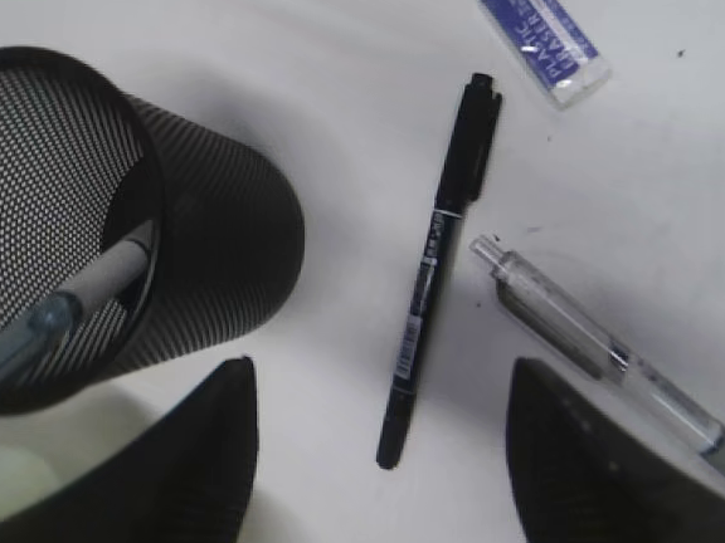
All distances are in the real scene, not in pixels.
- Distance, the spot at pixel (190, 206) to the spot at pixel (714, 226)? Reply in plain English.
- Straight-line distance, the spot at pixel (190, 206) to the spot at pixel (714, 226): 16 centimeters.
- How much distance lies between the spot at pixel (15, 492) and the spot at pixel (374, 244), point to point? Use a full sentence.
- The spot at pixel (15, 492) and the spot at pixel (374, 244) sit about 14 centimeters from each other.
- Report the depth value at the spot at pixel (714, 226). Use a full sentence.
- Looking through the camera, the spot at pixel (714, 226) is about 20 centimeters away.
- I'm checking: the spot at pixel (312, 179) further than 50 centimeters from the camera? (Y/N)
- N.
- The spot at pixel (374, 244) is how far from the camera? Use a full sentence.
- The camera sees the spot at pixel (374, 244) at a depth of 23 centimeters.
